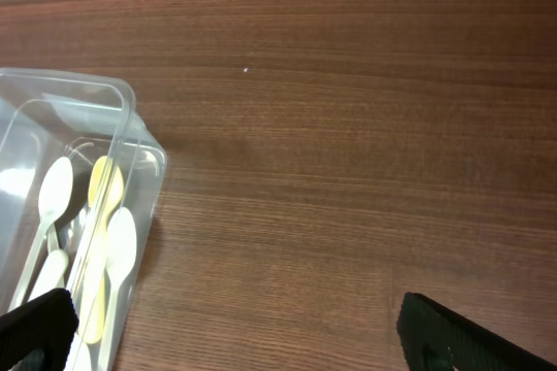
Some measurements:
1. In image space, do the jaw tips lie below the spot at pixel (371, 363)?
no
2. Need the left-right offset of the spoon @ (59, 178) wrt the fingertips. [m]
left: 0.163 m
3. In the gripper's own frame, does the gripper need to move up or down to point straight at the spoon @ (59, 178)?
down
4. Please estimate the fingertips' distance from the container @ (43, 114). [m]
0.281 m
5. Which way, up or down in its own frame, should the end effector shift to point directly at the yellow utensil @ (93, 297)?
down
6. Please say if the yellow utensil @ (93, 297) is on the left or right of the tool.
left
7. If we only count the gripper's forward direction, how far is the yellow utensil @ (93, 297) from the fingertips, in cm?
13.9 cm
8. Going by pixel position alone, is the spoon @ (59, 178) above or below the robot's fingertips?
above
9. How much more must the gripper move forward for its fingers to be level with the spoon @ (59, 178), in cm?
20.6 cm
